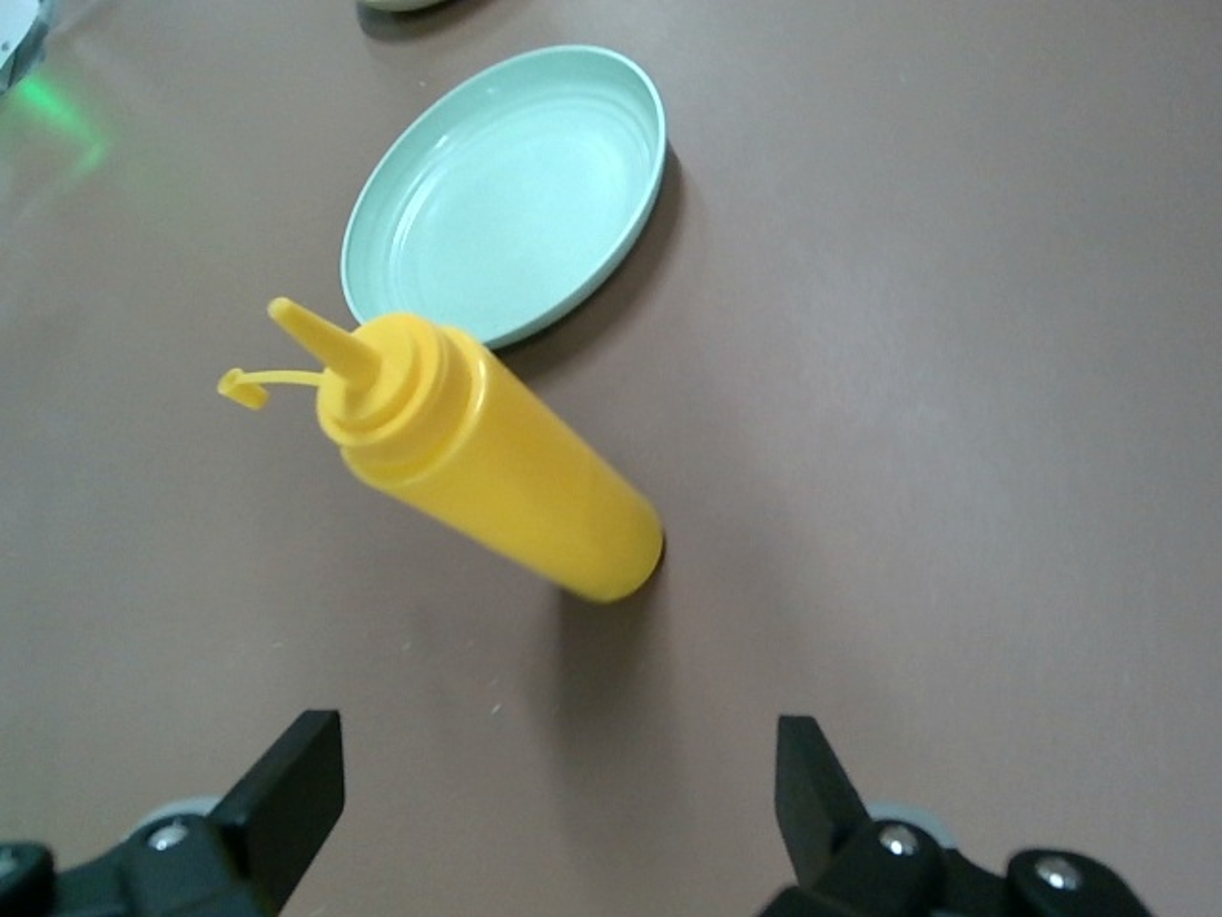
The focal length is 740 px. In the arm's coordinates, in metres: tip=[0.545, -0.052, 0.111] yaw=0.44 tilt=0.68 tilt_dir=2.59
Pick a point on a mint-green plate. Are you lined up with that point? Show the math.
Mint-green plate: pixel (506, 190)
Spot straight below the gripper: (716, 756)
Offset right in the picture ≈ -0.099 m
Offset up in the picture ≈ 0.303 m
Picture right, in the arm's axes = (cos(yaw), sin(yaw)) = (cos(0.44), sin(0.44)) = (0.905, 0.426)
Picture up, in the arm's axes = (-sin(yaw), cos(yaw)) = (-0.426, 0.905)
Move = offset right · picture right + offset up · picture up = -0.099 · (0.905, 0.426) + 0.303 · (-0.426, 0.905) = (-0.219, 0.232) m
Target = tip + move = (0.545, -0.052) + (-0.219, 0.232) = (0.326, 0.180) m
Length of the move = √((-0.219)² + 0.232²) = 0.319 m
Lined up (within 0.02 m)? 0.319 ≥ 0.02, so no
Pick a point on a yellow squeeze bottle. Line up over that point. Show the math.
Yellow squeeze bottle: pixel (497, 469)
Spot straight below the gripper: (716, 756)
Offset right in the picture ≈ -0.020 m
Offset up in the picture ≈ 0.067 m
Picture right, in the arm's axes = (cos(yaw), sin(yaw)) = (cos(0.44), sin(0.44)) = (0.905, 0.426)
Picture up, in the arm's axes = (-sin(yaw), cos(yaw)) = (-0.426, 0.905)
Move = offset right · picture right + offset up · picture up = -0.020 · (0.905, 0.426) + 0.067 · (-0.426, 0.905) = (-0.047, 0.052) m
Target = tip + move = (0.545, -0.052) + (-0.047, 0.052) = (0.498, 0.000) m
Length of the move = √((-0.047)² + 0.052²) = 0.070 m
Lined up before moving (within 0.02 m)? 0.070 ≥ 0.02, so no
